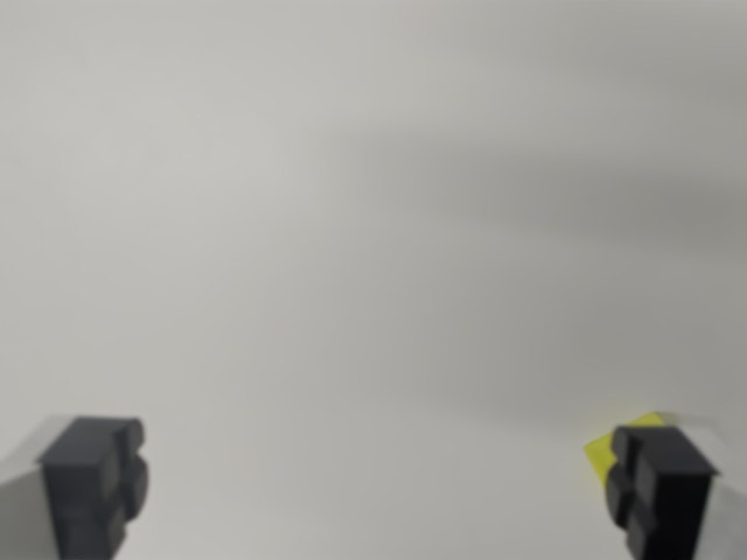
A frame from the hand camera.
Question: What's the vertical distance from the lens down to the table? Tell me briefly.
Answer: It's 0.371 m up.

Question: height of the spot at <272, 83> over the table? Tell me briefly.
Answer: Its height is 0.000 m.

